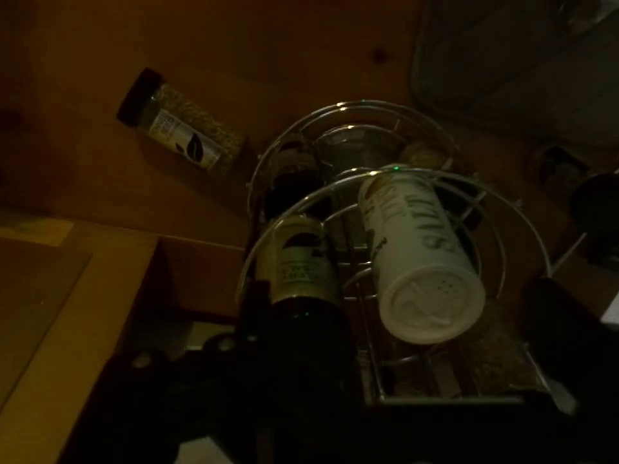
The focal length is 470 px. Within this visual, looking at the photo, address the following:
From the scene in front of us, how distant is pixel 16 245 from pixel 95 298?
0.292ft

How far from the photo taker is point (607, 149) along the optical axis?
0.401 m

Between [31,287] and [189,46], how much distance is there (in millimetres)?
214

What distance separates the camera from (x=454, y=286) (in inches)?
6.98

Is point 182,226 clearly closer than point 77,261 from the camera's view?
No

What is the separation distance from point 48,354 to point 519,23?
401mm

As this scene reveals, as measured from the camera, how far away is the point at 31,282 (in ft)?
1.158

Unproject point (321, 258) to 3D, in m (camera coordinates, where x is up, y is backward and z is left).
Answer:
(-0.012, -0.223, -0.006)

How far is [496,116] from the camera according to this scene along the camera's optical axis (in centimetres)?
38.1

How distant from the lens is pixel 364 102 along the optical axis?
36.6 centimetres

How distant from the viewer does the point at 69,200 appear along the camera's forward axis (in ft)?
1.362

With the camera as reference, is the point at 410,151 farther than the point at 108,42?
No

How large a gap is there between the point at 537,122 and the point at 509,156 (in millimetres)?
35

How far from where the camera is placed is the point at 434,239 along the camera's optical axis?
0.187 meters

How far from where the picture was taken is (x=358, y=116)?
0.380 metres

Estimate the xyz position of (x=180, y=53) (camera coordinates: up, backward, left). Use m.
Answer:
(0.135, -0.357, 0.097)

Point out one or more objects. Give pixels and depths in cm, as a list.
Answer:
- spice jar [186,129]: 34.4 cm
- dark-capped jar [302,270]: 21.0 cm
- white bottle [418,252]: 18.1 cm
- grey mat [548,71]: 36.5 cm

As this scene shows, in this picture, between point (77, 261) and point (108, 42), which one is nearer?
point (108, 42)
